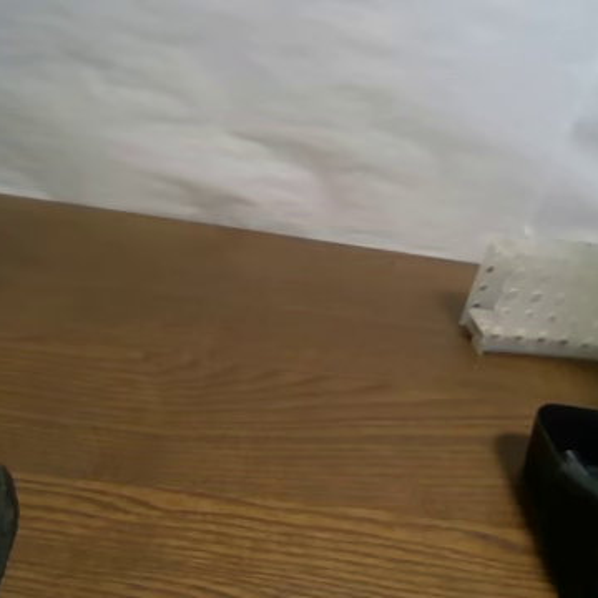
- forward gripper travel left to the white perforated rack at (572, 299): 0.35 m
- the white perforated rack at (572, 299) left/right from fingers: 0.23 m to the right
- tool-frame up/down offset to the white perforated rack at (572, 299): 0.13 m down
